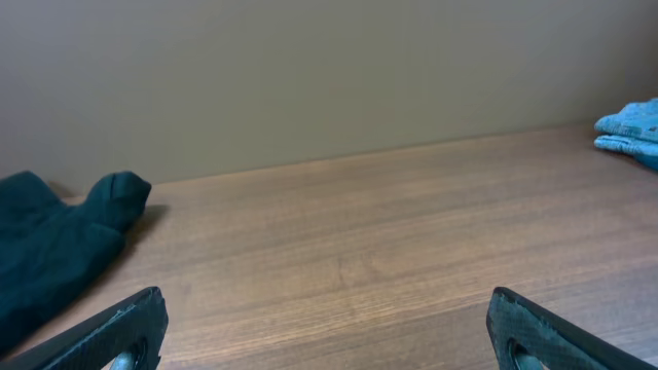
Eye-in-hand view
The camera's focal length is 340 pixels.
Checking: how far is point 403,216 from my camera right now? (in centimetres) approximately 45 cm
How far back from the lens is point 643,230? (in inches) approximately 15 in
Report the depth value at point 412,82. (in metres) approximately 0.59 m
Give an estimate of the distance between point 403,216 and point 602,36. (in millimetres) approximately 546 mm
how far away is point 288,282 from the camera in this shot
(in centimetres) approximately 35 cm
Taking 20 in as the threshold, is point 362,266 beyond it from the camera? no
